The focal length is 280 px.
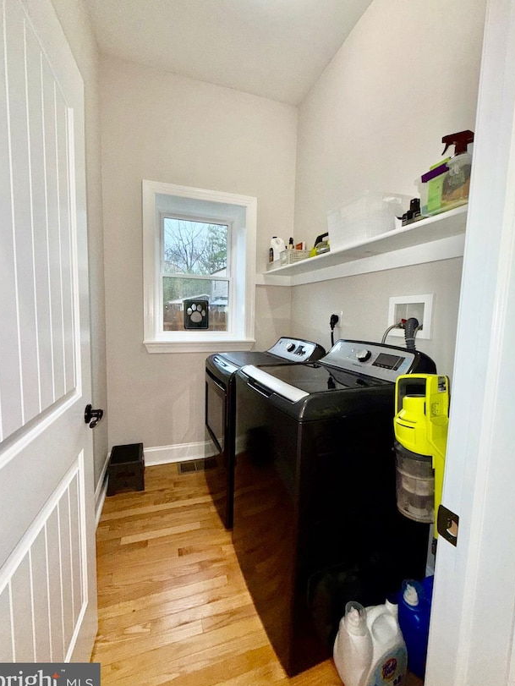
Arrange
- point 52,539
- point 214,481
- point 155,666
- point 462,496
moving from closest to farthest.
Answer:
1. point 462,496
2. point 52,539
3. point 155,666
4. point 214,481

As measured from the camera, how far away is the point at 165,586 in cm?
126

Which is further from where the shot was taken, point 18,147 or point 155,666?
point 155,666

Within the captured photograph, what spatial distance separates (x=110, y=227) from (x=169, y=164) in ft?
2.14

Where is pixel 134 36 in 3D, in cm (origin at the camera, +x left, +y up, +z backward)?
(79, 194, -173)

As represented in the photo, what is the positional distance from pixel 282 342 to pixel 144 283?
1122 millimetres

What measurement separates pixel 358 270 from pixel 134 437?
78.8 inches

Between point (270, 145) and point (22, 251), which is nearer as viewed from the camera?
point (22, 251)

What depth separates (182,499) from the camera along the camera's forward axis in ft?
6.07

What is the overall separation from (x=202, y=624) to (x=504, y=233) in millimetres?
1586

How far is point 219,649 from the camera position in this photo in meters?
1.03

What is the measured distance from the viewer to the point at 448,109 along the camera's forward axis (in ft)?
3.70

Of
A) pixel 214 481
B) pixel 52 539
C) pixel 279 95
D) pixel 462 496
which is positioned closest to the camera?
pixel 462 496

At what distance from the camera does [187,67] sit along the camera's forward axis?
1.94 meters

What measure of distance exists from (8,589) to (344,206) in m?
1.65

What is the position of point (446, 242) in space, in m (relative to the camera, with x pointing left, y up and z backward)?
(-0.75, 0.40, -1.11)

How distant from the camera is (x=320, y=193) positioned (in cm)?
203

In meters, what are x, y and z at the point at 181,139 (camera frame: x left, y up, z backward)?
(0.57, 1.53, -2.06)

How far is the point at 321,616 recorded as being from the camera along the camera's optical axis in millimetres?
948

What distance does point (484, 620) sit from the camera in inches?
19.8

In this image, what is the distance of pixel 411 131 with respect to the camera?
130 centimetres

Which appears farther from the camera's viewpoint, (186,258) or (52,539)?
(186,258)

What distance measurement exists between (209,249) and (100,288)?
3.23ft
